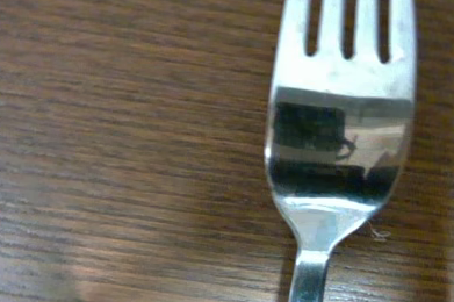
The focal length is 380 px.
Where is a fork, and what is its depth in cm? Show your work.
Position in the image: (339, 126)
Opposite edges: (271, 189), (387, 200)
Size in pixels = sqrt((387 - 271)^2 + (200 - 189)^2) = 117 px
Actual size ≈ 2.2 cm
Distance = focal length * actual size / size in pixels = 380 * 2.2 / 117 = 7.1 cm
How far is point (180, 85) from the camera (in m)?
0.08
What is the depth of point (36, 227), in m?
0.09
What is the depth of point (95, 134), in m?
0.09
